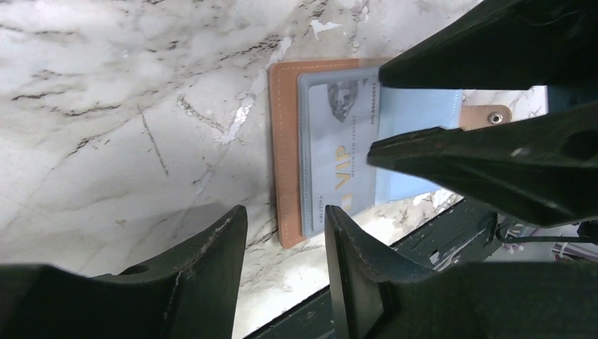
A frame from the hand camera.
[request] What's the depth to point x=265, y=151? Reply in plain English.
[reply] I'd estimate 16.0 centimetres.
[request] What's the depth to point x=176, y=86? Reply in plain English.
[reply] I'd estimate 12.5 centimetres.
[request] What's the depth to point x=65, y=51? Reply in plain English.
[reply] I'd estimate 10.1 centimetres.
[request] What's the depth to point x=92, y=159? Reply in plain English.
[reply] I'd estimate 11.6 centimetres.
